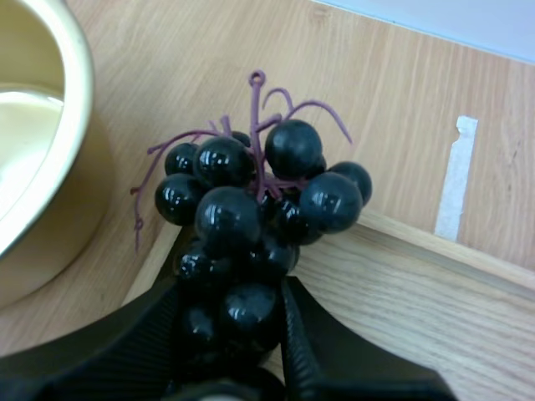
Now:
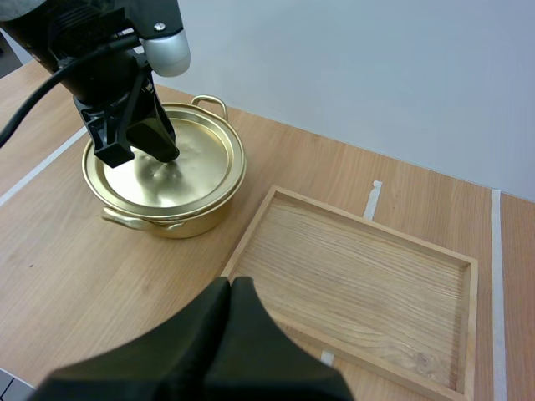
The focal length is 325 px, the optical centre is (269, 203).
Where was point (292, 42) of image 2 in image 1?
out of view
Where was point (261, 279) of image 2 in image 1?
out of view
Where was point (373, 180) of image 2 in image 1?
[456, 116]
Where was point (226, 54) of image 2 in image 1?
out of view
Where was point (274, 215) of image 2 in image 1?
hidden
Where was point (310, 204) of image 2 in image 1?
hidden
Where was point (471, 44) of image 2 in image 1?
out of view
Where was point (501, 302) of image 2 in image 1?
out of view
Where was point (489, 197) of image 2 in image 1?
out of view
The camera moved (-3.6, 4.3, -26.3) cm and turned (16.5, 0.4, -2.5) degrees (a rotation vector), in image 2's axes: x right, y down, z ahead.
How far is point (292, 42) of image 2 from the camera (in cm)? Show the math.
Same point in image 1: out of view, so can't triangulate
Depth by eye ≈ 42.0 cm
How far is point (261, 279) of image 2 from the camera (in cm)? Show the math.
Same point in image 1: out of view, so can't triangulate
Depth by eye ≈ 36.0 cm
